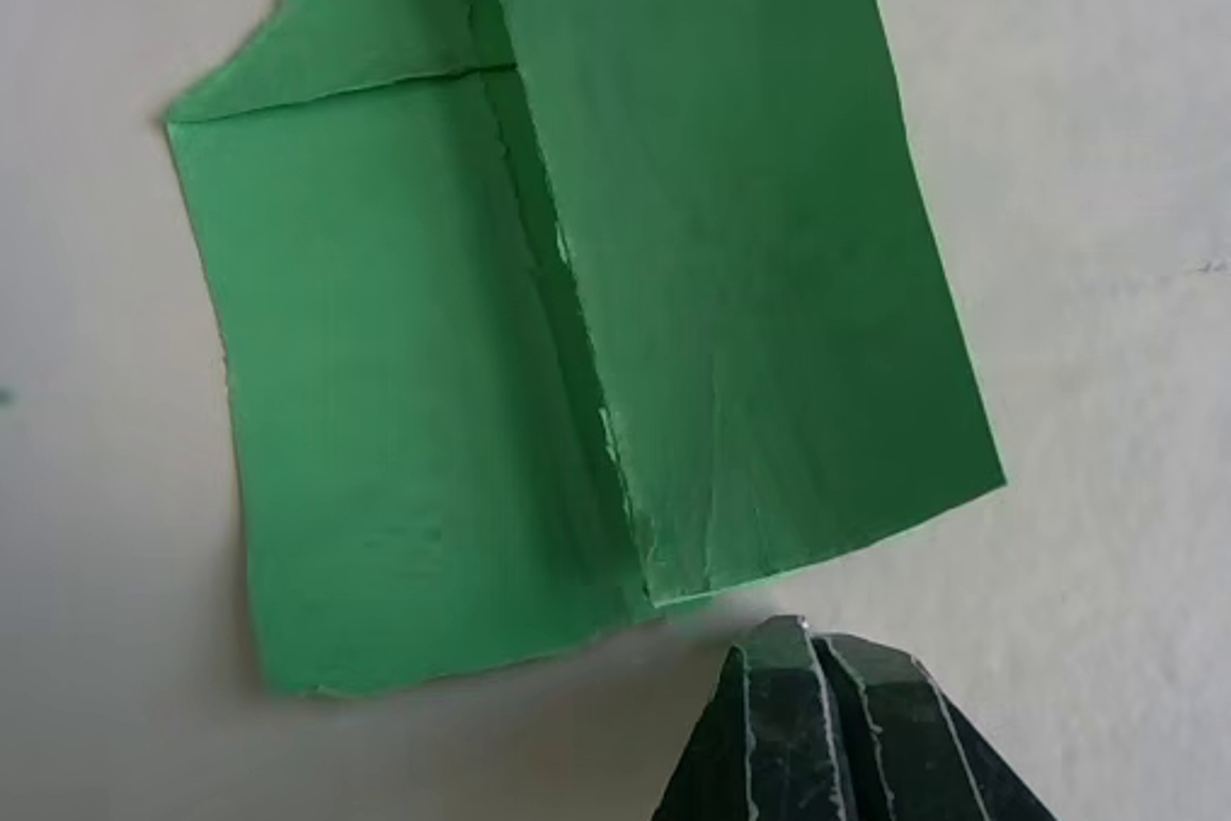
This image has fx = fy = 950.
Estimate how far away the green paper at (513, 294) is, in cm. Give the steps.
Actual span ≈ 8.3 cm
Opposite edges: (229, 352), (922, 211)
Apparent span = √((922 − 229)² + (352 − 211)²) = 707 px
Depth = focal length × actual span ÷ apparent span = 950 × 8.3 ÷ 707 = 11.2 cm
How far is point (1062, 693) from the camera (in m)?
0.10
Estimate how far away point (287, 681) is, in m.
0.10
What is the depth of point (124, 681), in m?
0.10
